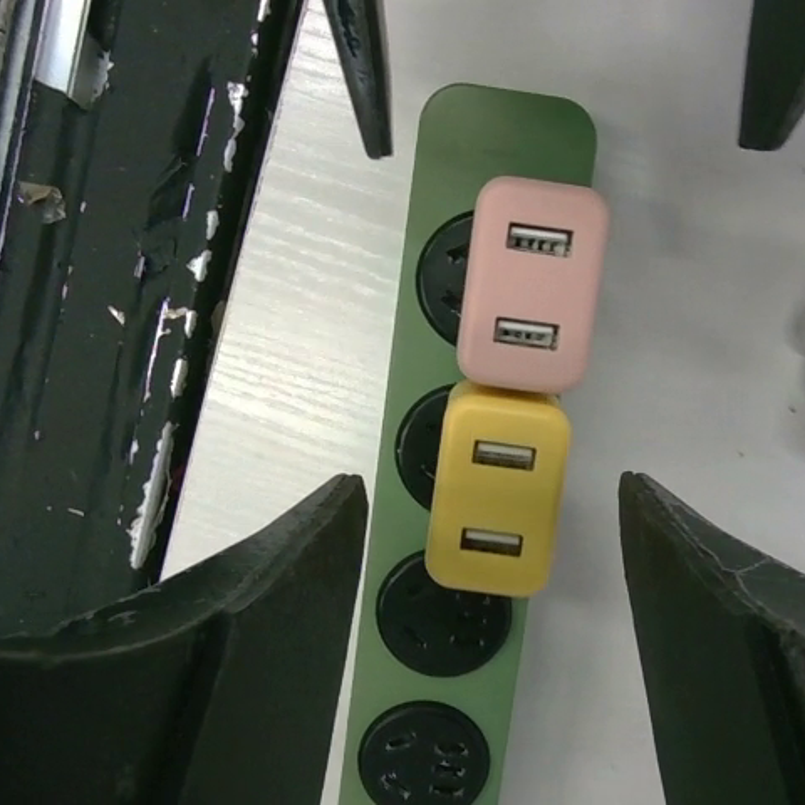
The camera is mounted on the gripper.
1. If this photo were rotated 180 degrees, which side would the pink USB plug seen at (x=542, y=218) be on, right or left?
left
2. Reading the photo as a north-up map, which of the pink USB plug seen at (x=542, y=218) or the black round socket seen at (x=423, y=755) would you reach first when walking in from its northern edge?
the pink USB plug
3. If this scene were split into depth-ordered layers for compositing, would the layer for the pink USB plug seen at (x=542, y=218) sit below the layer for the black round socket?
no
